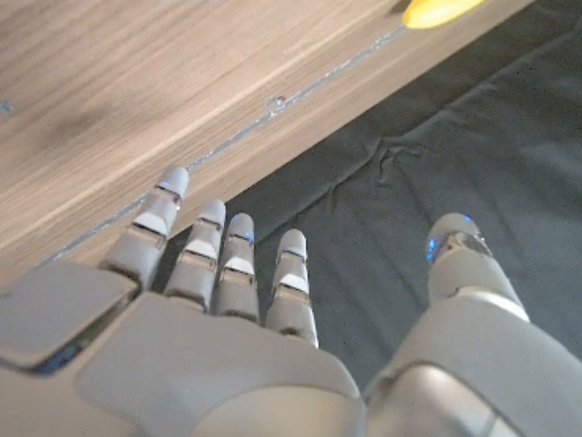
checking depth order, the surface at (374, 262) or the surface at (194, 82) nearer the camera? The surface at (194, 82).
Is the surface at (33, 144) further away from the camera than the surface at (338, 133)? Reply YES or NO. NO.
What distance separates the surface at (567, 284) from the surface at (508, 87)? About 13.1 inches.
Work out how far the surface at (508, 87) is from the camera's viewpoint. About 25.8 inches.
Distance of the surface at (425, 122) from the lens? About 25.3 inches.
